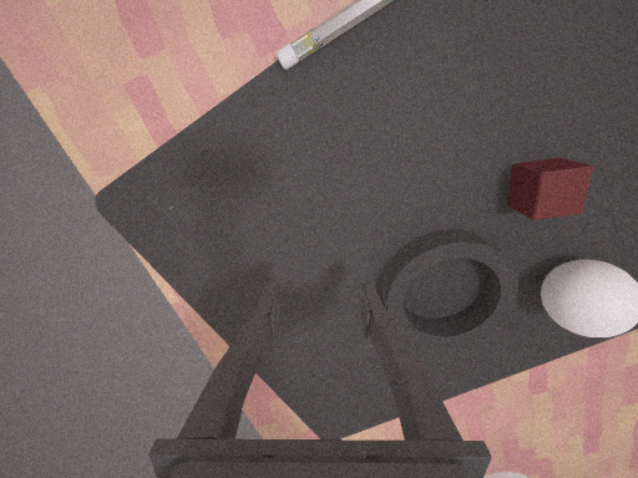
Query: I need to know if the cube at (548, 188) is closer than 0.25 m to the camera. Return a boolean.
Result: true
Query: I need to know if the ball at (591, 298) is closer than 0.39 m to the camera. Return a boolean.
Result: true
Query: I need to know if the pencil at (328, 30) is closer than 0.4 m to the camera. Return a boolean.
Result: true
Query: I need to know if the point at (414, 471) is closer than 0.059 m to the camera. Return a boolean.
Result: false
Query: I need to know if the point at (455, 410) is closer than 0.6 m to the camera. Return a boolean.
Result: true
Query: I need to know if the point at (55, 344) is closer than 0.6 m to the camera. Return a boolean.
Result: false
